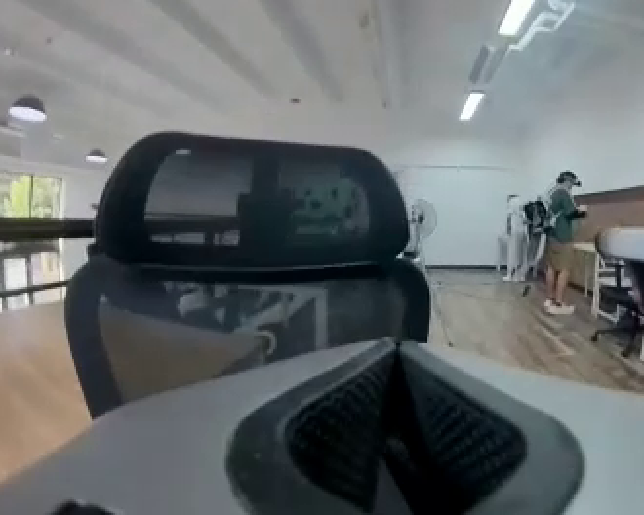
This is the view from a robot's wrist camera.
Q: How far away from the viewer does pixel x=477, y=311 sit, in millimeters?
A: 3227 mm
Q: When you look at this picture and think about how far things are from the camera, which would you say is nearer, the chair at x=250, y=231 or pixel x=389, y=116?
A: the chair at x=250, y=231
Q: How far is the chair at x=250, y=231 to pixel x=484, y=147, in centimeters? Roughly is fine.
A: 620 cm
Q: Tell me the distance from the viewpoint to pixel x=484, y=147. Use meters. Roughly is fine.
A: 5.09 m
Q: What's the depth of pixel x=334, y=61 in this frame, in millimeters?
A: 4227 mm
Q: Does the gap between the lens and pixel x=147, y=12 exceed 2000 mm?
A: yes
